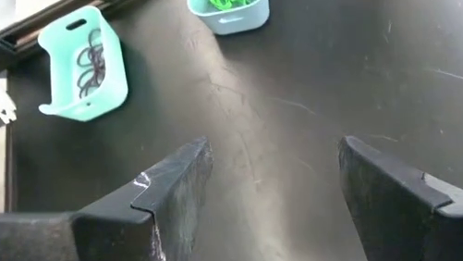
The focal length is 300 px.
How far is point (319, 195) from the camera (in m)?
0.314
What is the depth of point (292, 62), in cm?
38.2
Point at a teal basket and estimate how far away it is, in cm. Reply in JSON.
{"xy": [64, 36], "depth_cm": 44.7}
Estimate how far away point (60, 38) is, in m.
0.446
